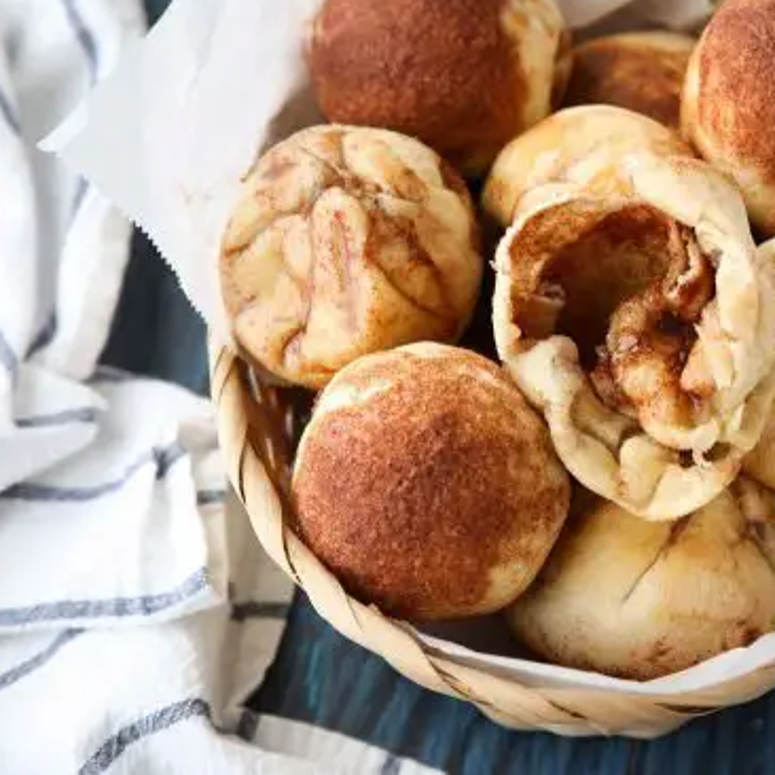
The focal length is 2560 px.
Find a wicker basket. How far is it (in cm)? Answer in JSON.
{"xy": [397, 644], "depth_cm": 50.6}
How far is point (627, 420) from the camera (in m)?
0.504
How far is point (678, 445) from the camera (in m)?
0.491
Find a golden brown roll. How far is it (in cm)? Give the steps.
Position in the image: (642, 331)
Opposite edges: (621, 161), (676, 513)
Size in the image = sqrt((676 - 621)**2 + (513 - 161)**2) = 356 px
Real size ~ 6.9 cm
Depth = focal length * real size / size in the image = 2560 * 6.9 / 356 = 49.6 cm
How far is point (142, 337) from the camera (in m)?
0.623
